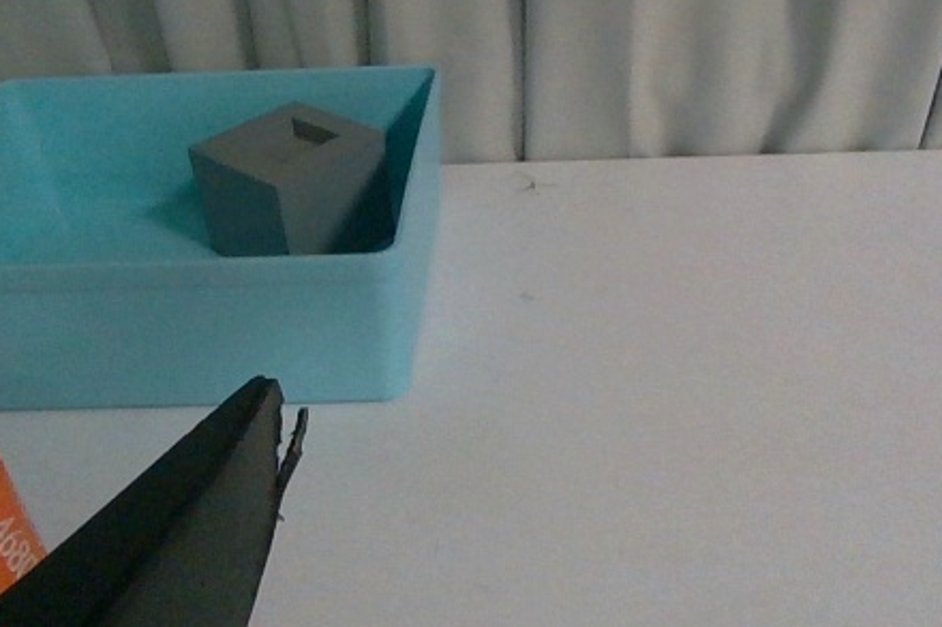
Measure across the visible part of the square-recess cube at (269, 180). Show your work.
Actual size ≈ 12.0 cm
Endpoints: (198, 184), (387, 174)
Size in pixels = √((387 - 198)² + (184 - 174)²) = 189 px
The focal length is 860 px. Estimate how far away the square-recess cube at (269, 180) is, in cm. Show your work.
Depth = focal length · actual size / size in pixels = 860 · 12.0 / 189 = 54.6 cm
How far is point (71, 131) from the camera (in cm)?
62.8
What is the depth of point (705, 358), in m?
0.490
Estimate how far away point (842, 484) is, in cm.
40.9
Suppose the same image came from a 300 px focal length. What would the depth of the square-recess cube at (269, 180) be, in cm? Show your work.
Depth = focal length · actual size / size in pixels = 300 · 12.0 / 189 = 19.0 cm
